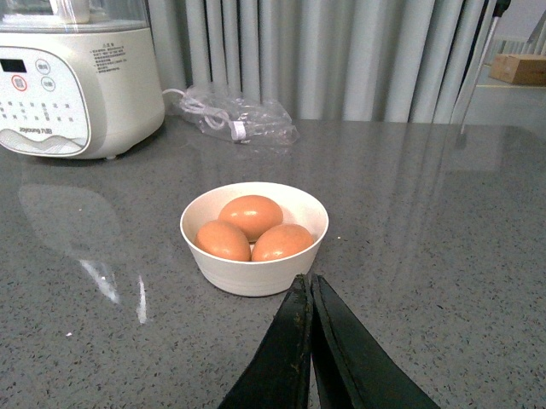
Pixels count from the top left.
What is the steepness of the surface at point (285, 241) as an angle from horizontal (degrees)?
~11 deg

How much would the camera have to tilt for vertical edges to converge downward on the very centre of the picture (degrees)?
~60 deg

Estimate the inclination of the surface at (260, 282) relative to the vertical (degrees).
~16 deg

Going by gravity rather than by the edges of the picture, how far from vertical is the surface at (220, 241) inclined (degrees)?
~76 deg

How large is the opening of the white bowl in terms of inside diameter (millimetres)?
~111 mm

